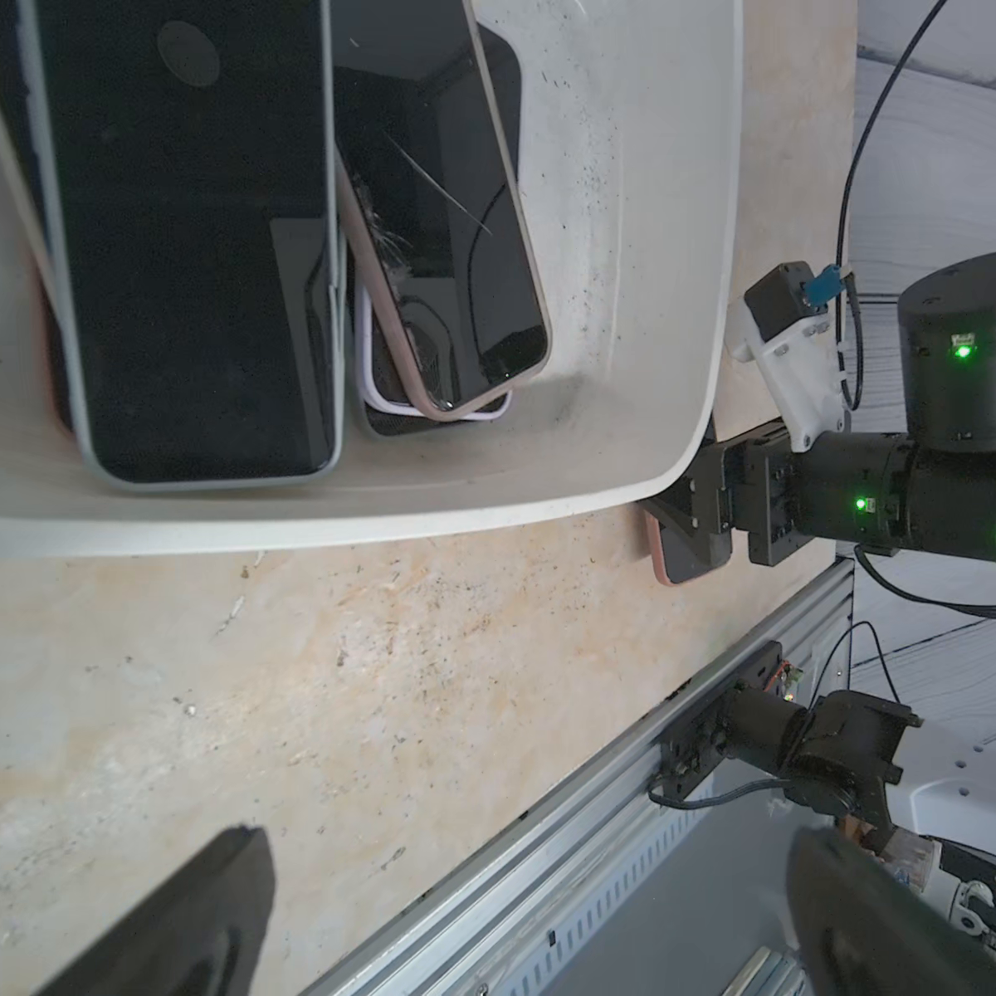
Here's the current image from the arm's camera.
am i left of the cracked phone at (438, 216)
No.
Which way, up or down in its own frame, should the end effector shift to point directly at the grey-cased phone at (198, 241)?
For pointing at the grey-cased phone at (198, 241), the required vertical shift in the gripper's frame is up.
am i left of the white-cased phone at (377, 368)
No.
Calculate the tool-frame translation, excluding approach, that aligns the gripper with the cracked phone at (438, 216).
The sideways and vertical offset from the gripper's axis to the cracked phone at (438, 216) is 2.8 centimeters to the left and 9.0 centimeters up.
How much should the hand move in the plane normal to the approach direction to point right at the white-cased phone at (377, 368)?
Move the gripper 5.3 centimeters to the left and 3.9 centimeters up.
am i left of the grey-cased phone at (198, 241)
No.
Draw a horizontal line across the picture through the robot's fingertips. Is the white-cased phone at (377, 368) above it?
Yes.
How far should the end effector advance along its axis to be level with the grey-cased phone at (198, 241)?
Close to 12.0 centimeters.
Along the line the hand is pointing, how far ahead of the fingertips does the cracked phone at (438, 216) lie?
Approximately 18.3 centimeters.
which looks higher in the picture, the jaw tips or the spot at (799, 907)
The jaw tips are higher in the picture.
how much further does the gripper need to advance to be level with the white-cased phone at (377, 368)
About 16.2 centimeters, forward only.
